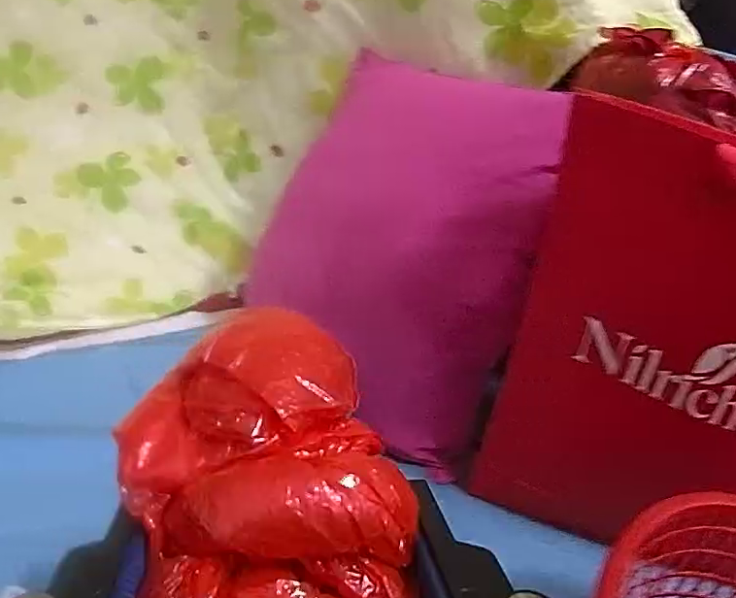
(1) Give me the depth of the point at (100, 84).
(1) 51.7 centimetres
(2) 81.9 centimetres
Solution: (2)
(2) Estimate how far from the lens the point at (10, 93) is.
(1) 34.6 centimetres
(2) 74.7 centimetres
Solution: (2)
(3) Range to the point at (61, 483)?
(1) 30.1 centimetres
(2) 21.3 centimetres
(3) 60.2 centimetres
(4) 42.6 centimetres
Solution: (4)
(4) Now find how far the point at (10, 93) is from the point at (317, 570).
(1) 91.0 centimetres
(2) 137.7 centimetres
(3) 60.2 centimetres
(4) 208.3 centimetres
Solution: (1)
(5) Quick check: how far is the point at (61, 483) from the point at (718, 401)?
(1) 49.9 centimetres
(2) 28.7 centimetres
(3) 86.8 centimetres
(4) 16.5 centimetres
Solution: (1)
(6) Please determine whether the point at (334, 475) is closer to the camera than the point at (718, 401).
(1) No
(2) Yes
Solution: (2)
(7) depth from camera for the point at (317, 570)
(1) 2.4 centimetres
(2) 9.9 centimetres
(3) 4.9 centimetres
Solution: (2)
